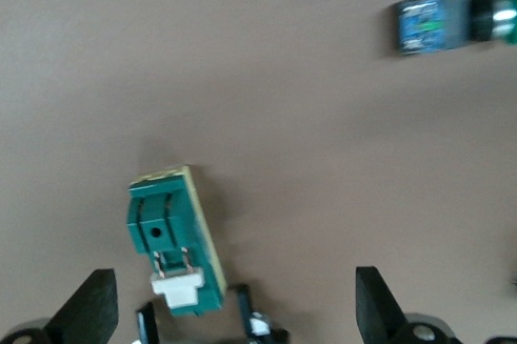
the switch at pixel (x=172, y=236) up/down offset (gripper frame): 3.5cm down.
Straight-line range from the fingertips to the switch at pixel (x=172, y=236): 14.6cm.
